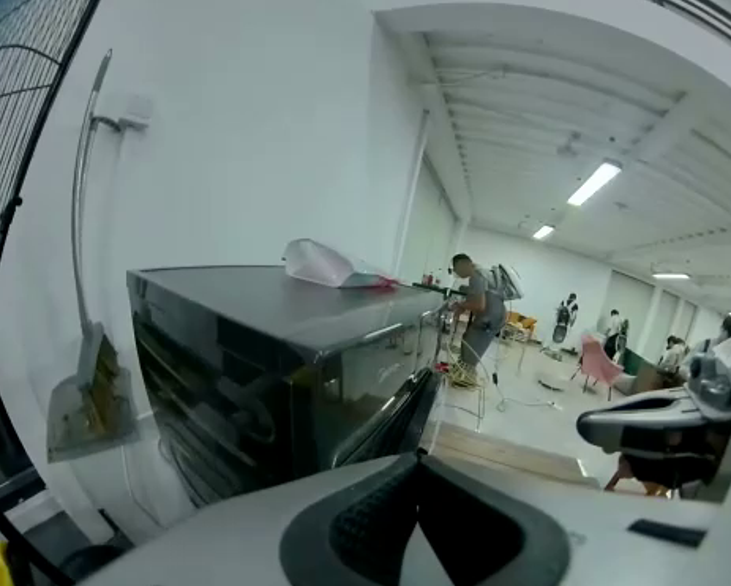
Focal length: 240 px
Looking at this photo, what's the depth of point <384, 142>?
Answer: 161.8 centimeters from the camera.
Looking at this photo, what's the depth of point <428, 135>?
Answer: 244.4 centimeters from the camera.
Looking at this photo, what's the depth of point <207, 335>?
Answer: 22.4 centimeters from the camera.
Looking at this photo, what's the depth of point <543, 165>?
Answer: 246.9 centimeters from the camera.
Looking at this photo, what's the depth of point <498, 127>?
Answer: 217.5 centimeters from the camera.
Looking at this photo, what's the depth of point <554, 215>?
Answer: 374.0 centimeters from the camera.
